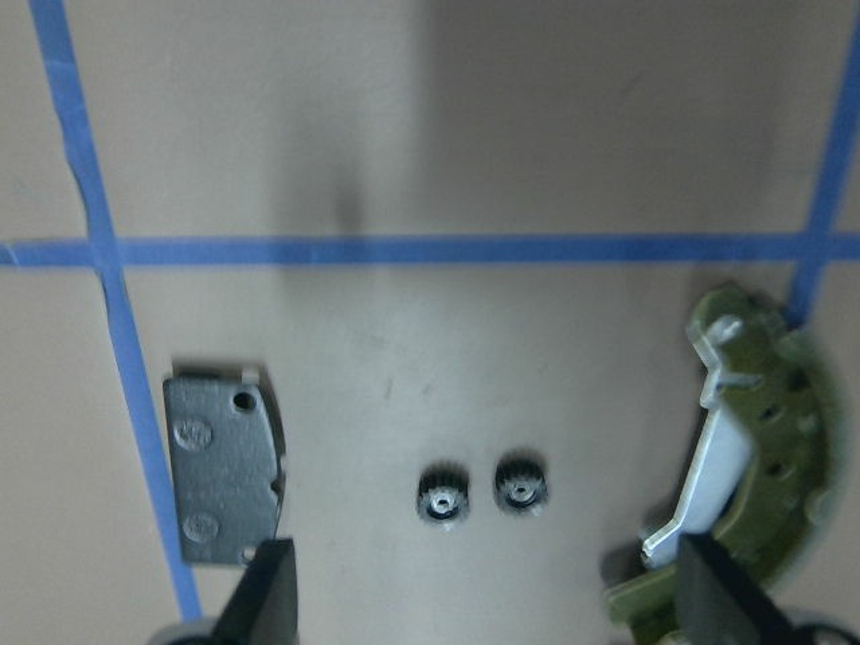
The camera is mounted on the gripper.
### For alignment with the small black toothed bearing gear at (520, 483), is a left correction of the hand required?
no

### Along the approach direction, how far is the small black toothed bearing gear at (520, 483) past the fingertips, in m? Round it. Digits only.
0.08

